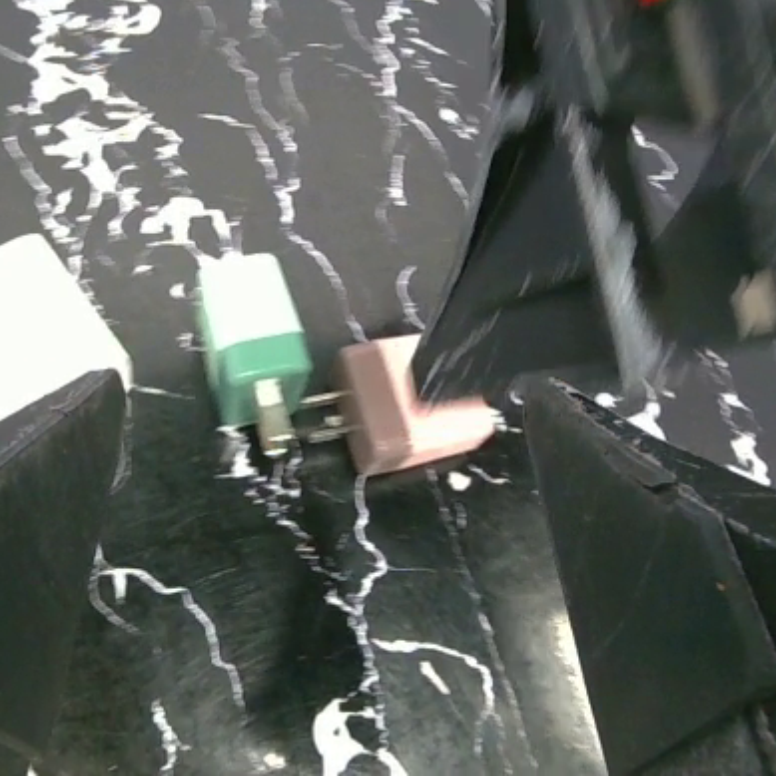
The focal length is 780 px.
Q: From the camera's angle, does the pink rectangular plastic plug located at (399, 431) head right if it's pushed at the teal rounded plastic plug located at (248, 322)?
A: no
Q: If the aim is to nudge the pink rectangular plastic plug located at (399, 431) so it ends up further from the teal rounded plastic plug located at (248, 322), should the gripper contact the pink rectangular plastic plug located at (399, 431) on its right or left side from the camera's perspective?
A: left
